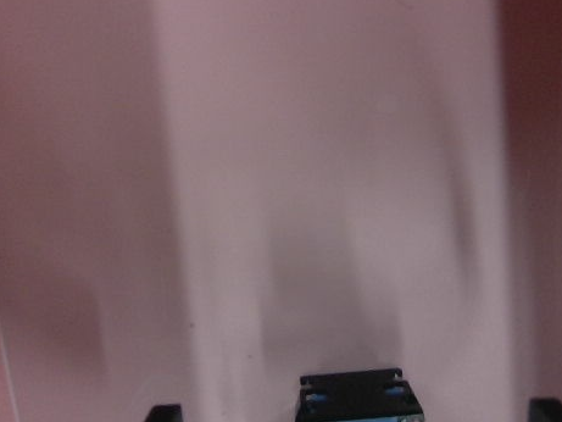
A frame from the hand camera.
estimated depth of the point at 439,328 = 17 cm
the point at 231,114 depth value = 16 cm
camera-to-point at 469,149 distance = 16 cm
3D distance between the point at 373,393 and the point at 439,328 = 3 cm
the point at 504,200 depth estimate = 17 cm
